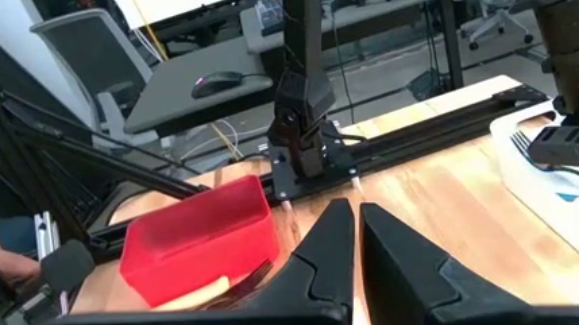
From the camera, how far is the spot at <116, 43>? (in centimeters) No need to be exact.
~197 cm.
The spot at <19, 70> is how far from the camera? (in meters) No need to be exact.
~2.90 m.
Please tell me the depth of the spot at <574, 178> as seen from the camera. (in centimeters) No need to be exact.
~41 cm.
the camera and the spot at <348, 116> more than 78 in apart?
Yes.
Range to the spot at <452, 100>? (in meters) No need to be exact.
~0.77 m.
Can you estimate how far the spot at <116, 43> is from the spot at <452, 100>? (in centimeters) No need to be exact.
~166 cm.
